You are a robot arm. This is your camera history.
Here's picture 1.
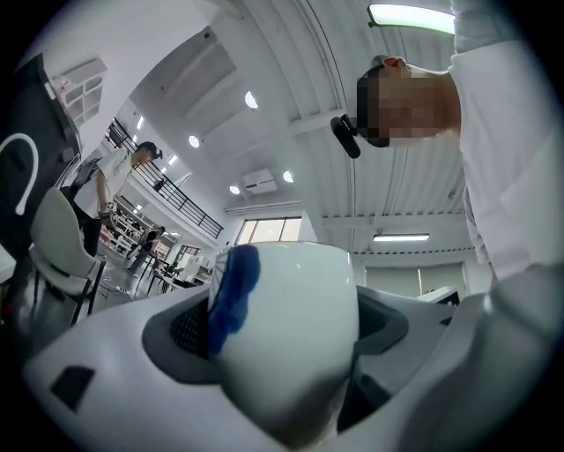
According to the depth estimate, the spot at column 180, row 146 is 4.68 m from the camera.
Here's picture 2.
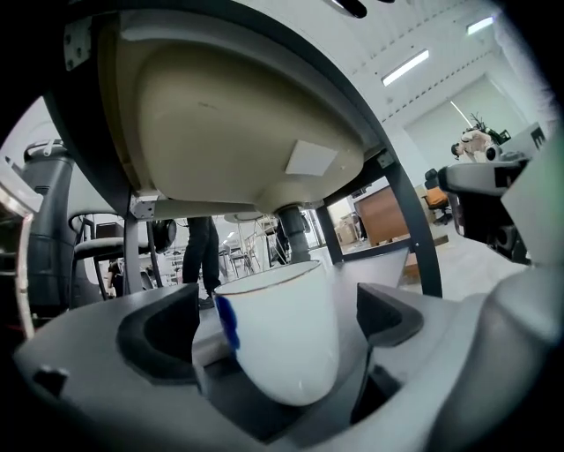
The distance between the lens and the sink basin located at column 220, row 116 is 0.10 m.
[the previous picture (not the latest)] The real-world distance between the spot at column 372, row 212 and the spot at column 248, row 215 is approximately 5.99 m.
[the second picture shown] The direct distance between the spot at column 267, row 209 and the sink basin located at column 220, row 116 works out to 0.17 m.
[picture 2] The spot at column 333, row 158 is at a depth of 0.21 m.
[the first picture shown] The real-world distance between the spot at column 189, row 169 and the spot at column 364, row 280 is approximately 8.48 m.
